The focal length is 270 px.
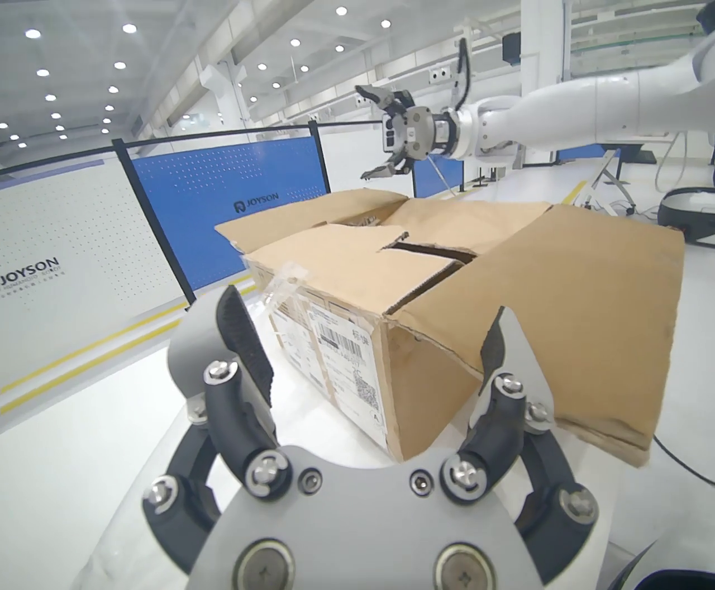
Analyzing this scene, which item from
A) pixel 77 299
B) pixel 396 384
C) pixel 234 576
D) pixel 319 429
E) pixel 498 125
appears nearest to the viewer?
pixel 234 576

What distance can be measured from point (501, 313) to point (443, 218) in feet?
0.959

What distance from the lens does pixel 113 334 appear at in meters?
1.719

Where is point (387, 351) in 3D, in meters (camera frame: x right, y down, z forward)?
(0.015, 0.035, 0.167)

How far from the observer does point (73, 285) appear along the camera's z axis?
151.0cm

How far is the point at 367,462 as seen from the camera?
9.31 inches

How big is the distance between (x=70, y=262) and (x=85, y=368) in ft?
2.099

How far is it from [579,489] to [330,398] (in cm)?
25.8

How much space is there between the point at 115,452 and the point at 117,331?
199.7 cm

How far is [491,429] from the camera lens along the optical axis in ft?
0.229

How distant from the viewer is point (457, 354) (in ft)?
0.417

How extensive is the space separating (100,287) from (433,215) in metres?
2.151

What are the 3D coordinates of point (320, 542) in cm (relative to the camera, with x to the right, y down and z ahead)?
(-0.8, 4.6, 4.8)

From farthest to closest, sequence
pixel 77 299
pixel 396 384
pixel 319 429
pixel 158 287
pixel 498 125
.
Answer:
1. pixel 158 287
2. pixel 77 299
3. pixel 498 125
4. pixel 319 429
5. pixel 396 384

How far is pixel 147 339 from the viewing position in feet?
5.567

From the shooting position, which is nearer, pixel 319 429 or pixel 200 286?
pixel 319 429

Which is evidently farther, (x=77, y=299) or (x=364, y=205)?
(x=77, y=299)

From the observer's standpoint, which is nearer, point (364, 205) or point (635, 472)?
point (635, 472)

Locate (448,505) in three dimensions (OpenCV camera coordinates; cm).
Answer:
(1.7, 4.3, 5.2)

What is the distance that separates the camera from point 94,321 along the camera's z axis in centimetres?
162.6

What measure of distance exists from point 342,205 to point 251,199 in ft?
6.719

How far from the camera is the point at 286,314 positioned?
0.280 meters

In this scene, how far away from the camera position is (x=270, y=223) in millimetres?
371
